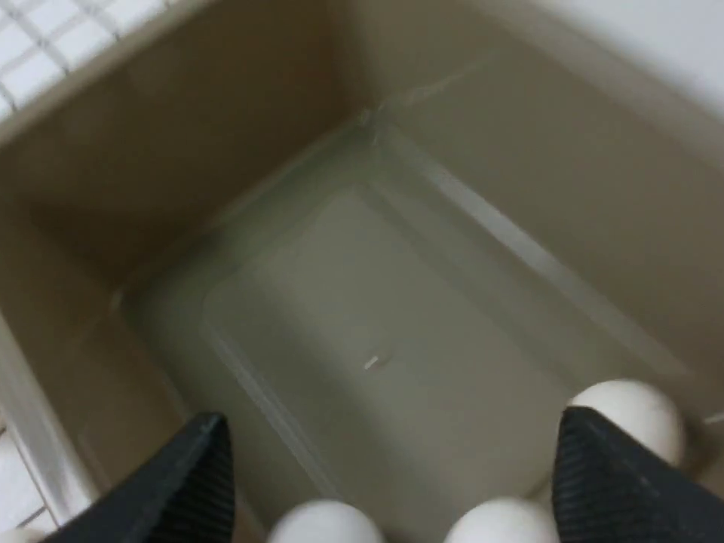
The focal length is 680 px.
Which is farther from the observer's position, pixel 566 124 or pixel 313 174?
pixel 313 174

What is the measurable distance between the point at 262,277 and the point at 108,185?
0.076 meters

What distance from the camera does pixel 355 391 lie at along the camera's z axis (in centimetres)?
26.9

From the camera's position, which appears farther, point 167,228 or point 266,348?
point 167,228

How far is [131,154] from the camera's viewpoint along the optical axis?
29.2 centimetres

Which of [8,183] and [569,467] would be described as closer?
[569,467]

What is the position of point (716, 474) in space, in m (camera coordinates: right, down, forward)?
(0.119, 0.068, 0.228)

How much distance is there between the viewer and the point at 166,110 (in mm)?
291

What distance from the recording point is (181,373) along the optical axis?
0.289 m

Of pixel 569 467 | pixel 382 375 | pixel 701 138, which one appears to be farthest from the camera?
pixel 382 375

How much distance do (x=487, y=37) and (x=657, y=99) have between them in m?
0.071

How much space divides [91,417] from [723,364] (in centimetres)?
21.3

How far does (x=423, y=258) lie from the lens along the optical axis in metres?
0.293

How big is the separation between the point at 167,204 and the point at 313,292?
0.263 feet

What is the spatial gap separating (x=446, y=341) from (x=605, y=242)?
0.073m

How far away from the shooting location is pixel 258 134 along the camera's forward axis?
0.322 metres

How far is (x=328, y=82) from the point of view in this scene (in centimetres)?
33.0

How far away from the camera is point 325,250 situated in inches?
12.07

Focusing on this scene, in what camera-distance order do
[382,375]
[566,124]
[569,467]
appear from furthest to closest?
1. [382,375]
2. [566,124]
3. [569,467]

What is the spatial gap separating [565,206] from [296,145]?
0.134 metres

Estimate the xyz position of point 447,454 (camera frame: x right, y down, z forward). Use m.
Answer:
(0.031, 0.067, 0.250)

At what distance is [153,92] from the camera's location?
0.284 m

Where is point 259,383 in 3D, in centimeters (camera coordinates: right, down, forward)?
(-4.2, 4.6, 28.0)
